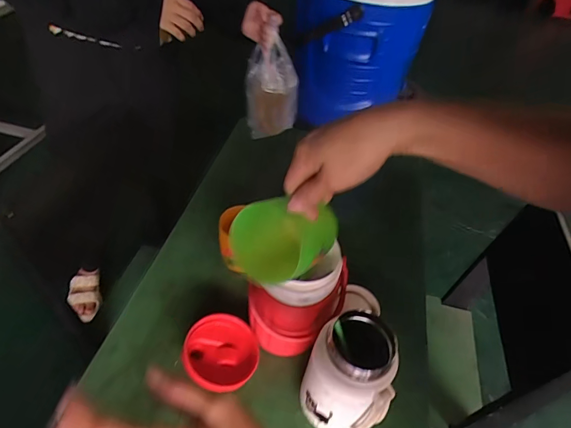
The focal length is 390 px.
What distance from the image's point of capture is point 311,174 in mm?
323

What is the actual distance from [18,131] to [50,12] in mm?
1112

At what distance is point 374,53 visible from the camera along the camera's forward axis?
899mm

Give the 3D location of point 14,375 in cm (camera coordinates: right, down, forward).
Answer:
(-75.6, 45.1, 107.9)

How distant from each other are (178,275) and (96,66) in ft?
1.50

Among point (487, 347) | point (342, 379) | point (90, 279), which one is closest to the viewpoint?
point (342, 379)

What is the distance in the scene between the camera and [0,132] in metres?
1.53

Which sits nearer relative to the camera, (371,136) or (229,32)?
(371,136)

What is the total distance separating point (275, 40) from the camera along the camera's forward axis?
78.3 cm

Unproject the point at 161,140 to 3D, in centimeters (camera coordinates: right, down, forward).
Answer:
(-29.7, -17.6, 92.4)

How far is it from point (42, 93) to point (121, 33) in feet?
0.80

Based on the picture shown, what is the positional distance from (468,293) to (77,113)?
99.0cm

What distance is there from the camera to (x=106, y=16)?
674 mm

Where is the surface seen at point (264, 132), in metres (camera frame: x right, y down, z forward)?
(-0.051, -0.195, 0.921)

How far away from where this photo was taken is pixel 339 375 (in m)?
0.43

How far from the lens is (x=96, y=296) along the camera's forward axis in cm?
124.4

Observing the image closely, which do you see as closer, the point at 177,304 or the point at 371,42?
the point at 177,304

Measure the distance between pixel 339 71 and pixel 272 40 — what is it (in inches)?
7.76

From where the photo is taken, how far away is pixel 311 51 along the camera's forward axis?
2.828ft

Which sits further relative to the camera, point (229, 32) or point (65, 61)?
point (229, 32)

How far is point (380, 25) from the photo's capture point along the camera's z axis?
861mm

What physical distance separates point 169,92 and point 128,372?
55.9 centimetres

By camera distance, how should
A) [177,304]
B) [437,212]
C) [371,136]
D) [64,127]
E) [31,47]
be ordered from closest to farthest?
[371,136] → [177,304] → [31,47] → [64,127] → [437,212]
